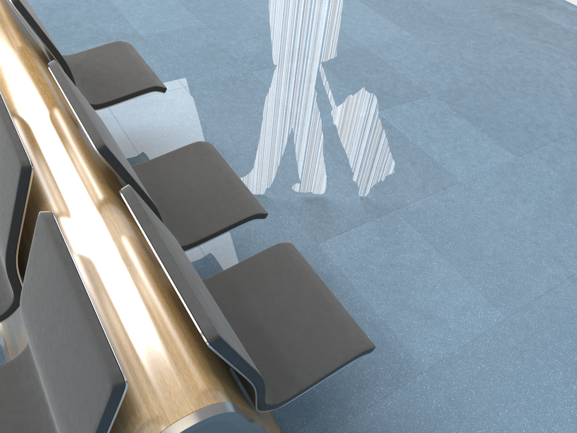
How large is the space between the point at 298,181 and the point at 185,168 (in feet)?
2.20

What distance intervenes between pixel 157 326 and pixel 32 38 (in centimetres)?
187

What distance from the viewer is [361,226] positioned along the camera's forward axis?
8.07ft

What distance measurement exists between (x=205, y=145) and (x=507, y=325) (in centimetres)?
150

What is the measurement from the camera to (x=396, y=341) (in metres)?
2.02

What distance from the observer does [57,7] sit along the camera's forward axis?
374cm

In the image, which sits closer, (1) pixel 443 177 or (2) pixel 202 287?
(2) pixel 202 287

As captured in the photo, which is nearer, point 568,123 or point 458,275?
point 458,275

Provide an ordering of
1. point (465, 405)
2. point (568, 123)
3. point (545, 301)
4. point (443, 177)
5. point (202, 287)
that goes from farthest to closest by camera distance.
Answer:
point (568, 123)
point (443, 177)
point (545, 301)
point (465, 405)
point (202, 287)

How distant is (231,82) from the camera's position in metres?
3.26

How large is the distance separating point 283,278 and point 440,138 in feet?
5.91

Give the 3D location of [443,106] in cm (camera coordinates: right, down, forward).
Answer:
(102, -73, 331)

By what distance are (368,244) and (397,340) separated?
516 mm

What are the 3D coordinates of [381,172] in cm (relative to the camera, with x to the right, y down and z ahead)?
(47, -22, 250)

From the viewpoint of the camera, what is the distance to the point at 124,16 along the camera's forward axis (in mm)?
3754

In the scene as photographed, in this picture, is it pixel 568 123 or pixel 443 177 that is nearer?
pixel 443 177

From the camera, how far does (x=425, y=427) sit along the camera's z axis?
1.79 m

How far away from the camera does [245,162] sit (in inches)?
107

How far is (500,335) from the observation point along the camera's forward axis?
2.10 meters

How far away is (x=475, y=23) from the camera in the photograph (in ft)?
14.1

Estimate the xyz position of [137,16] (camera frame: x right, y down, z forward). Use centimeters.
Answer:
(-114, -151, 377)

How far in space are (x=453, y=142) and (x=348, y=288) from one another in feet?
4.47

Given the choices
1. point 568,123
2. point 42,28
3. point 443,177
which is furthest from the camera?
point 568,123
